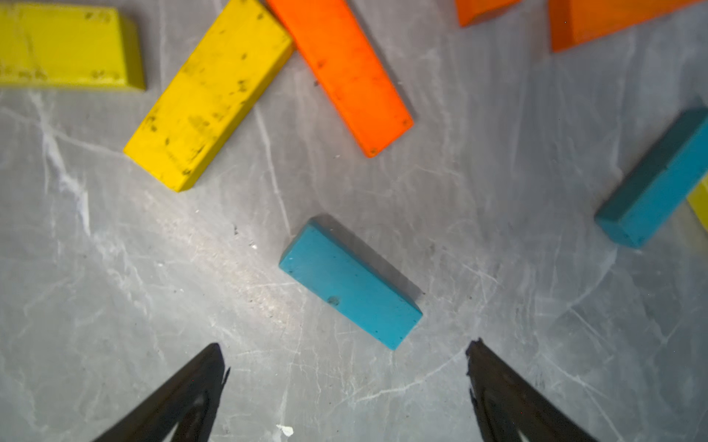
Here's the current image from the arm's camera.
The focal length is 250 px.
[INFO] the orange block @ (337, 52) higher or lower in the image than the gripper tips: higher
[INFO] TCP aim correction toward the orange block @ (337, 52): left: 0.5 cm; up: 10.0 cm
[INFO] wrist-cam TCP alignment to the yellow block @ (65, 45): left: 12.2 cm; up: 10.2 cm
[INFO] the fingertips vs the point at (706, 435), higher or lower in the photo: higher
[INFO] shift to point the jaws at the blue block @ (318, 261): left: 1.7 cm; up: 0.4 cm
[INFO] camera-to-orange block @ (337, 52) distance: 12.2 cm
